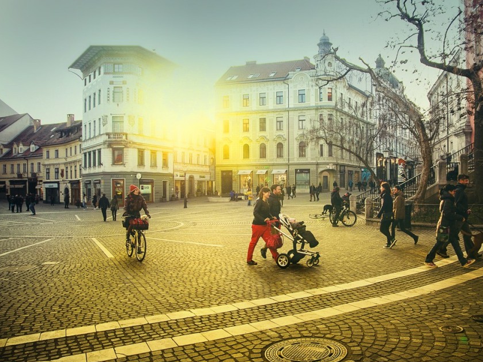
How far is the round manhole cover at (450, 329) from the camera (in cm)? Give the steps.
Endpoints: (438, 328), (464, 330)
True span ≈ 31.8 cm
Span in pixels = √((464 − 438)² + (330 − 328)²) = 26 px
Focal length ≈ 410 px
Depth = focal length × true span / span in pixels = 410 × 31.8 / 26 = 501.5 cm
